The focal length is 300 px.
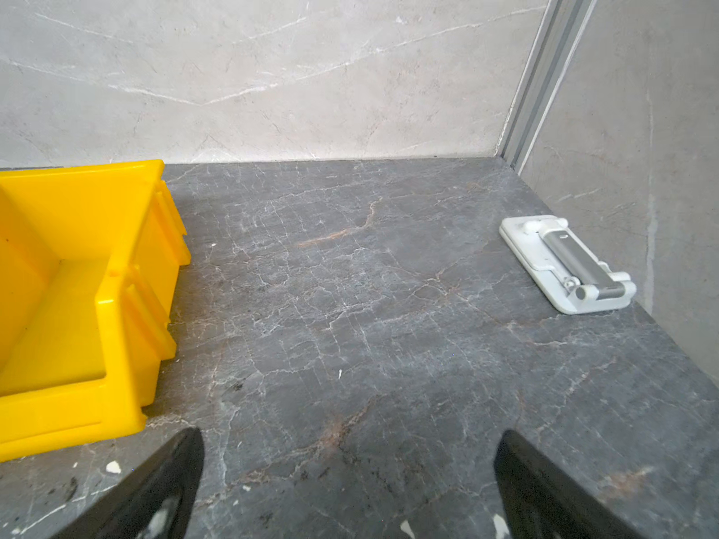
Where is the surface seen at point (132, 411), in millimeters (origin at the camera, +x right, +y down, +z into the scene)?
(-115, 67, 153)

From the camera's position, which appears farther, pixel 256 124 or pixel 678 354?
pixel 256 124

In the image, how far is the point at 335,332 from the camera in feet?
0.762

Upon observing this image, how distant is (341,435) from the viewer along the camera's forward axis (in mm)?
183

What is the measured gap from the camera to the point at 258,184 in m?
0.369

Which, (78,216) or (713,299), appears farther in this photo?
(713,299)

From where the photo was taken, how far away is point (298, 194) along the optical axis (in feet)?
1.175

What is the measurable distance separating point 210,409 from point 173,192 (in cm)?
26.3

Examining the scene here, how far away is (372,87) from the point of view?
0.395 metres

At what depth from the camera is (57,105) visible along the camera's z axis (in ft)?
1.222

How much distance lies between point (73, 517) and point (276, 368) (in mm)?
117

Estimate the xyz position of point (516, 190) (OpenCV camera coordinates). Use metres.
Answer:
(0.202, -0.095, 0.388)

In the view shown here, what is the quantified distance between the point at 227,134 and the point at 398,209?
25.9 centimetres

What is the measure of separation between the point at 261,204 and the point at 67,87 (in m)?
0.276

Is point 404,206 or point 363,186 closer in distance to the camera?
point 404,206

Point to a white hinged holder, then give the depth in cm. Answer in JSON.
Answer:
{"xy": [567, 261], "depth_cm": 26.5}

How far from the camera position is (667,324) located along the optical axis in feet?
0.981

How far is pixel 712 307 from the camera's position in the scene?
268mm
